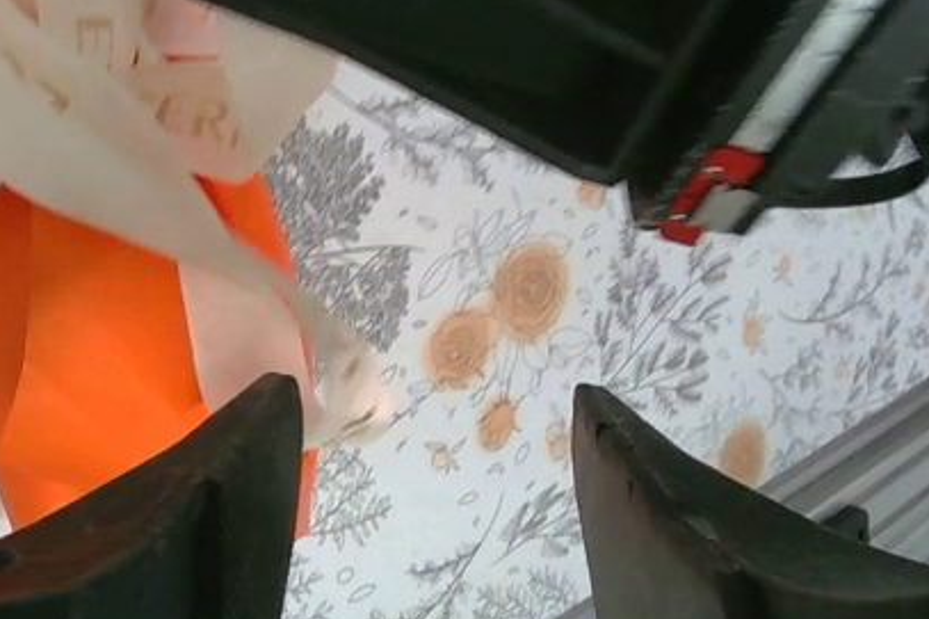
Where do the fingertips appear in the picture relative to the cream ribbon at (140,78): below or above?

below

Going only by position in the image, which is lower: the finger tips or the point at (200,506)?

the point at (200,506)

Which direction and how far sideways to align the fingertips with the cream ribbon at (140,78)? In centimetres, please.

left: 5.5

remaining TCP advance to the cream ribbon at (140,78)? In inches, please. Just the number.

2.1

